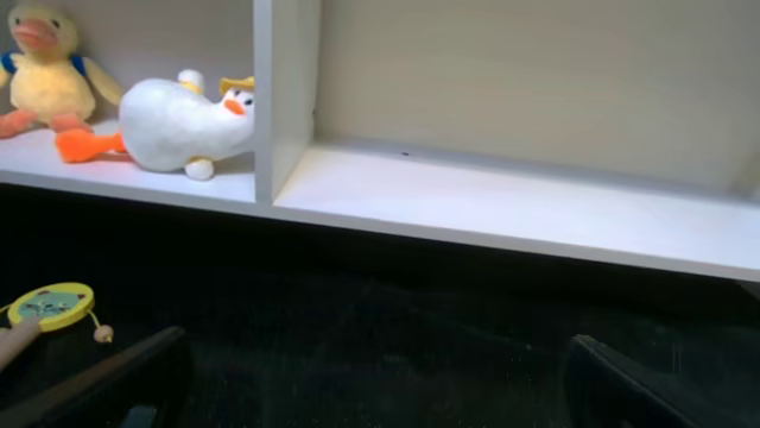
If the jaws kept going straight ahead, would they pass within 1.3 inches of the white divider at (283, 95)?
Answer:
no
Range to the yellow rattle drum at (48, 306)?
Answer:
It's 11.4 inches away.
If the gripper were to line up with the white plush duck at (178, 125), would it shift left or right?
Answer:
My answer: left.
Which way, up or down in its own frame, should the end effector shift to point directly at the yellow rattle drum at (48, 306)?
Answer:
Go down.
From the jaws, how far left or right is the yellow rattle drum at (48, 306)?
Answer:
Maybe 9.8 inches left.
